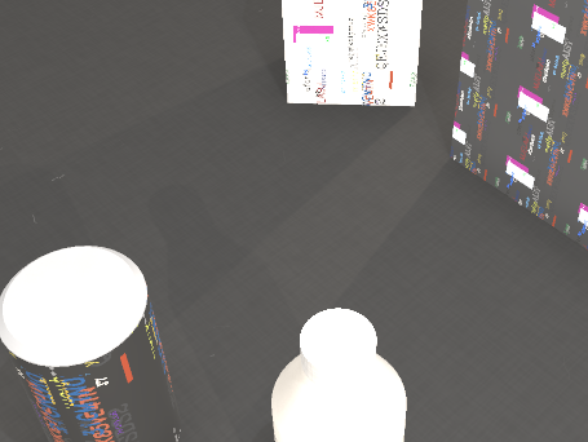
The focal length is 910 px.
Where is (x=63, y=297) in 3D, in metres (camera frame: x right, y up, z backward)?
(-0.101, -0.034, -0.407)

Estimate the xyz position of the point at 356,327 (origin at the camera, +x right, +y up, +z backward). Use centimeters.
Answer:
(2.4, -4.2, -36.0)

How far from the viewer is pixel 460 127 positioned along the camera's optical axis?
0.604m

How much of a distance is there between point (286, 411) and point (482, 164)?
0.287 metres

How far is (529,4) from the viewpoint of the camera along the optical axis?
0.499 meters

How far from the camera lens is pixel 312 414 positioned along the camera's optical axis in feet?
1.203

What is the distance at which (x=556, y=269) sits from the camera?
0.561 m

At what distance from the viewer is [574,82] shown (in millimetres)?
503

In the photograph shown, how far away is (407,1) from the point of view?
60.1 centimetres

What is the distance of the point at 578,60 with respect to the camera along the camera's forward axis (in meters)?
0.492

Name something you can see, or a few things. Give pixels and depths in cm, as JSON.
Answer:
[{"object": "can", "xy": [92, 365], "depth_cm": 39.3}, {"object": "bottle", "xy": [339, 414], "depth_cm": 36.3}]

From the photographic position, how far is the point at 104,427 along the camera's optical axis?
0.428m
